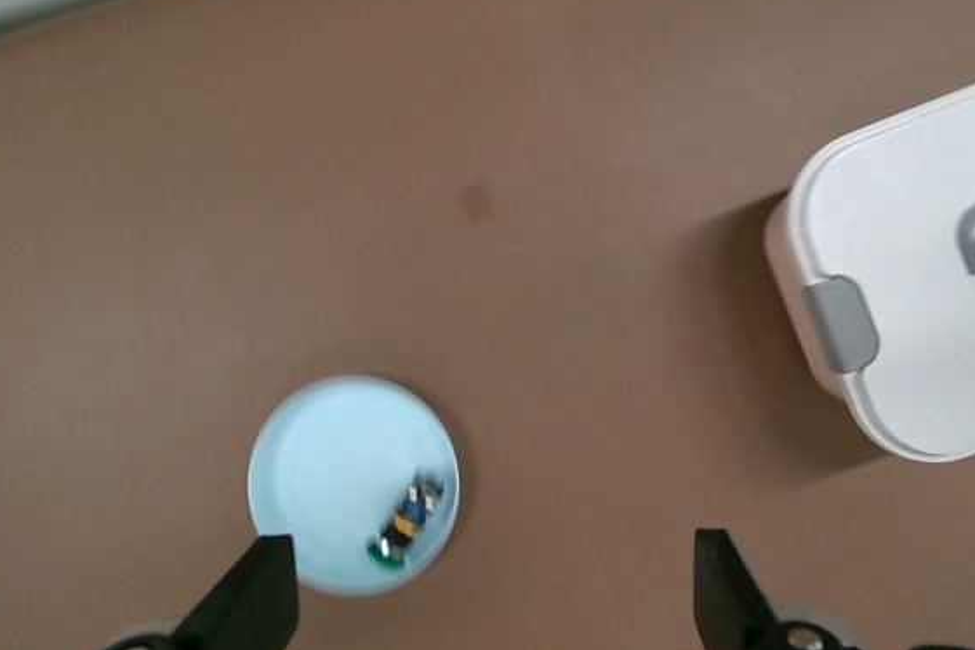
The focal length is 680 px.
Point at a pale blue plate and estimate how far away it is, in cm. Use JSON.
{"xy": [338, 452], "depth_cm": 60.4}
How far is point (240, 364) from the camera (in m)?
0.606
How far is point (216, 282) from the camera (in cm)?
60.6
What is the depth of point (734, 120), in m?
0.612
